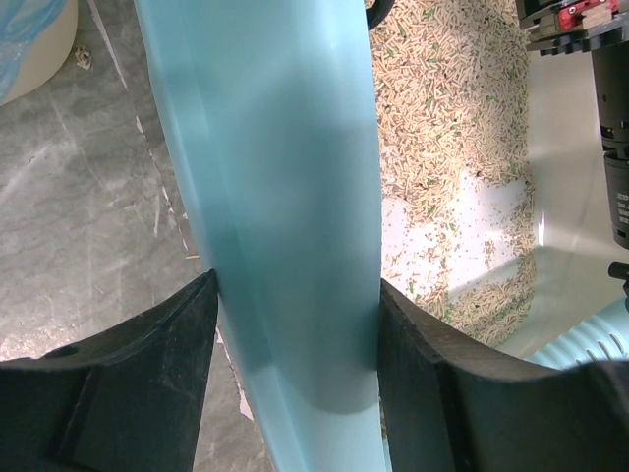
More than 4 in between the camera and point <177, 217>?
yes
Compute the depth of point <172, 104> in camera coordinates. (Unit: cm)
approximately 12.3 cm
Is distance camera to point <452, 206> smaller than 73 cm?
yes
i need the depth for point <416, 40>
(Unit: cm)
approximately 26.9 cm
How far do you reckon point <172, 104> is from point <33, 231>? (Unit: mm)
approximately 133 mm
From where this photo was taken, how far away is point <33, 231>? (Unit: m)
approximately 0.200 m
